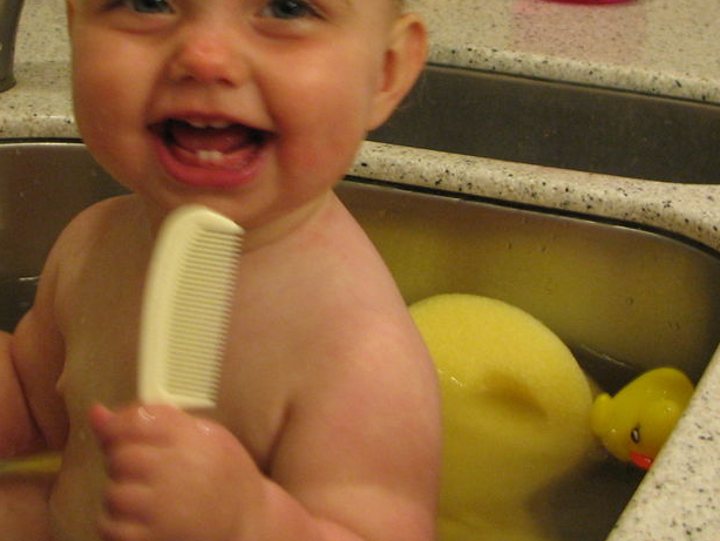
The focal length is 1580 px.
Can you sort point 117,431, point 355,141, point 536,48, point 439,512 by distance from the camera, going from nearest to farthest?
point 117,431 < point 355,141 < point 439,512 < point 536,48

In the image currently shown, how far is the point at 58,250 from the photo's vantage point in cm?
87

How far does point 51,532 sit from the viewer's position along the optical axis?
2.70ft

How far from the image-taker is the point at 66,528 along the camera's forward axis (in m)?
0.81

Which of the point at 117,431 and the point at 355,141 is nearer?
the point at 117,431

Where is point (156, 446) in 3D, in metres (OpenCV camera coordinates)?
(-0.07, 0.06, 0.56)

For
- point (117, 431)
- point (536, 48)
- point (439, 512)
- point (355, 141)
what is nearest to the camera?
point (117, 431)

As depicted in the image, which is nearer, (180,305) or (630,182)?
(180,305)

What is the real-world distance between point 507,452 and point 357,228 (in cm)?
19

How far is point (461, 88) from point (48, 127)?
1.08 ft

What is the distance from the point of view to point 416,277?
103cm

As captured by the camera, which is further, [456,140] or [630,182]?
[456,140]

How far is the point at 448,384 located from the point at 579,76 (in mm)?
315

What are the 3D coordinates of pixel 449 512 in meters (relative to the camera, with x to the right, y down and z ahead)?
(0.05, 0.13, 0.89)

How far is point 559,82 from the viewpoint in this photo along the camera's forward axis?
45.9 inches

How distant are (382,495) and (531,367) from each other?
0.79ft

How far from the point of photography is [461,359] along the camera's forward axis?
95cm

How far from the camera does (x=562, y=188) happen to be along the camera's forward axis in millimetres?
954

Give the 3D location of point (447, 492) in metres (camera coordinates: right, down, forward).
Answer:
(0.05, 0.12, 0.90)

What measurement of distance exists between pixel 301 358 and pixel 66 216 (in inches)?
13.9

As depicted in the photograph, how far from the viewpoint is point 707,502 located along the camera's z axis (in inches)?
23.5

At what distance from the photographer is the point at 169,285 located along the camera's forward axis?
0.58 m

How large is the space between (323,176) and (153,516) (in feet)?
0.71
